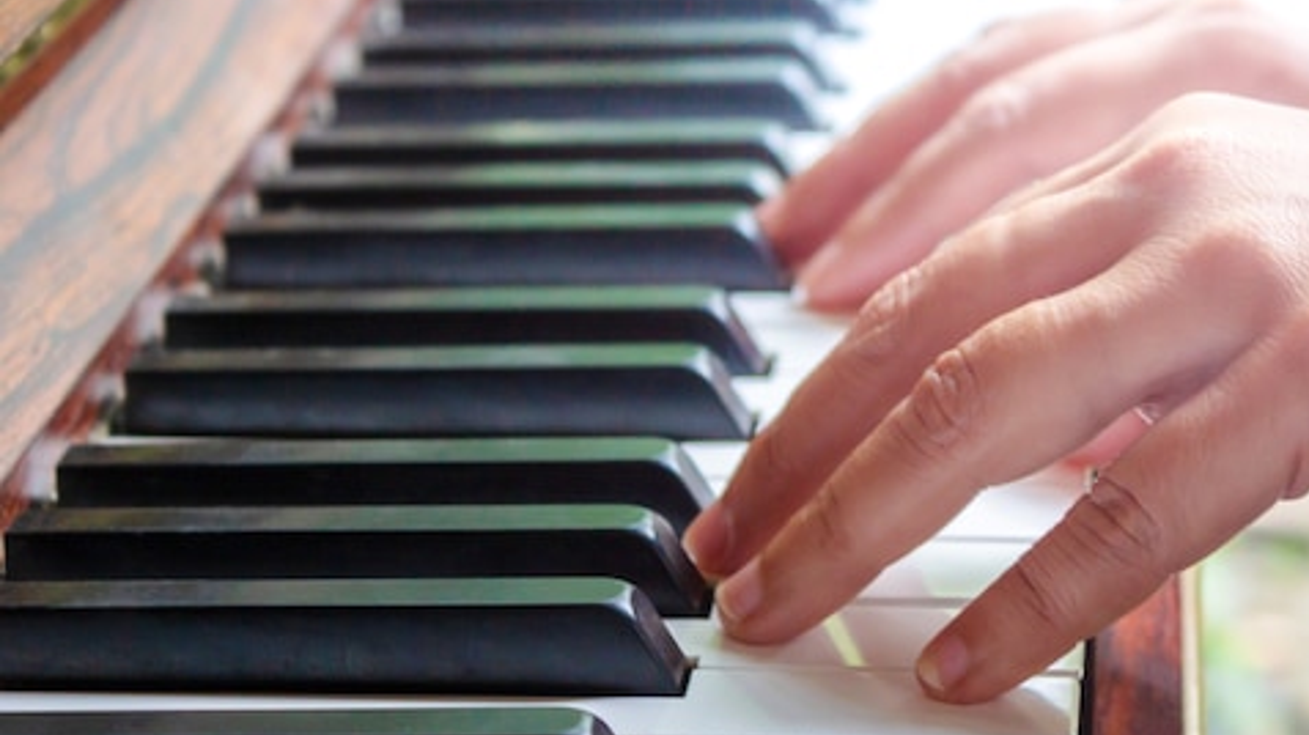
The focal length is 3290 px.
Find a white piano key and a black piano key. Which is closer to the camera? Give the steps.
White piano key: at (846, 711), depth ≈ 41.9 cm
Black piano key: at (385, 475), depth ≈ 46.5 cm
Comparison: 41.9 < 46.5
Closer to the camera: white piano key
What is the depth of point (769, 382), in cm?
50.5
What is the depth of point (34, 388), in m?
0.48
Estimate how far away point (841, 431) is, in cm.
45.1
